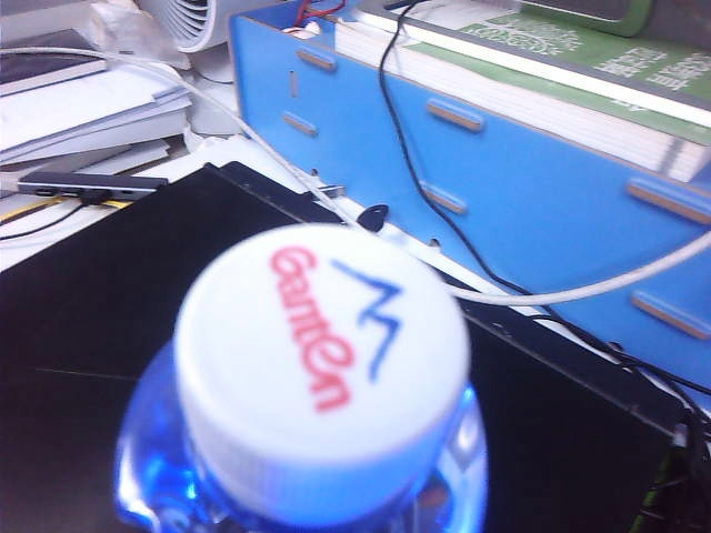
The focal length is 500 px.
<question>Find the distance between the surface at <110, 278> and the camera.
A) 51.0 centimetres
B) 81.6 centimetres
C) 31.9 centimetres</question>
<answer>C</answer>
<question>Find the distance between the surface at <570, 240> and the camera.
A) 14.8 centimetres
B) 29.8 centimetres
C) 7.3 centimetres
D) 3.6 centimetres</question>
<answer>B</answer>
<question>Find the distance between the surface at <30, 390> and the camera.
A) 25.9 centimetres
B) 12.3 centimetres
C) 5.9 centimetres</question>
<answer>A</answer>
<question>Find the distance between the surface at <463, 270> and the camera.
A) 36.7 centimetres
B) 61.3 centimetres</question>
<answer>A</answer>
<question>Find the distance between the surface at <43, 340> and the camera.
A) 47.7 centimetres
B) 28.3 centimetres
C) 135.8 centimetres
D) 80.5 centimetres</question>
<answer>B</answer>
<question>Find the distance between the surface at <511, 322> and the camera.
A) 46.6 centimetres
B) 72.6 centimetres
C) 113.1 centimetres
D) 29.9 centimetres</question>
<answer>D</answer>
